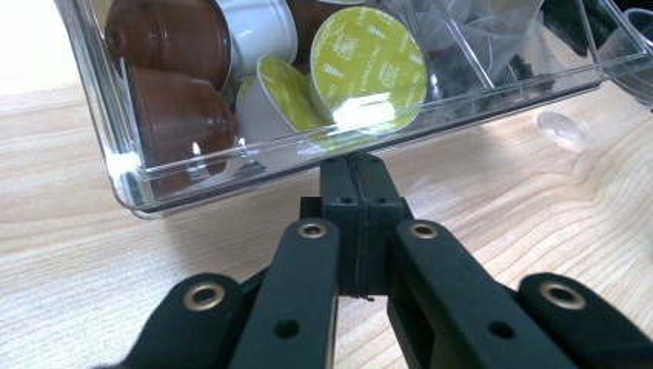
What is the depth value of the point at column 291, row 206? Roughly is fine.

Close to 20 centimetres.

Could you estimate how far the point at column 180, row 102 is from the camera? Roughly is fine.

About 11 centimetres from the camera.

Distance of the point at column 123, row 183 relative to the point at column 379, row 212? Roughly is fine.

I'd say 7 centimetres.

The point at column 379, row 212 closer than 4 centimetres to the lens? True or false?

False.

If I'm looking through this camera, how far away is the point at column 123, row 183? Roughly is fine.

It's 10 centimetres away.

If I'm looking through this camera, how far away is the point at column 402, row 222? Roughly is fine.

Depth: 9 centimetres.

